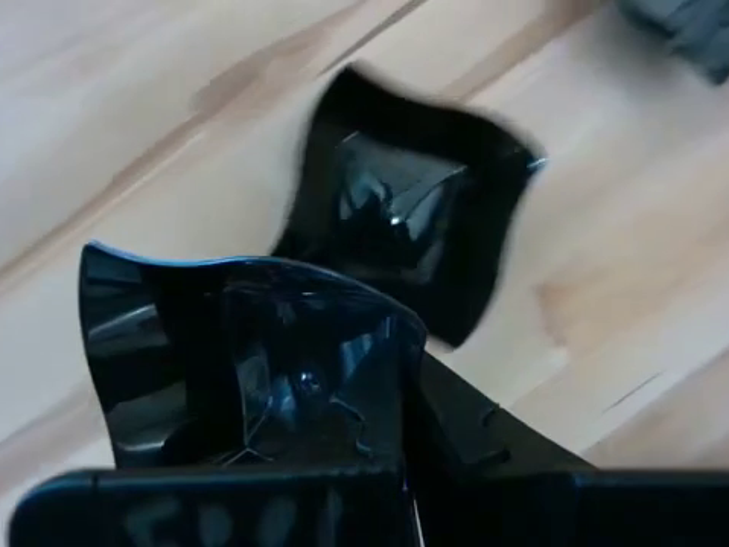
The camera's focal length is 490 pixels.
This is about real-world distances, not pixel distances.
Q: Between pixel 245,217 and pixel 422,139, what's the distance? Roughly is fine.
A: 0.08 meters.
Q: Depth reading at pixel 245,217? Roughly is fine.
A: 0.21 meters.
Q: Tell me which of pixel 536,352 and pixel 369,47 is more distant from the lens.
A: Pixel 536,352.
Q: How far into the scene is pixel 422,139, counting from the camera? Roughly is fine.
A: 0.21 meters.
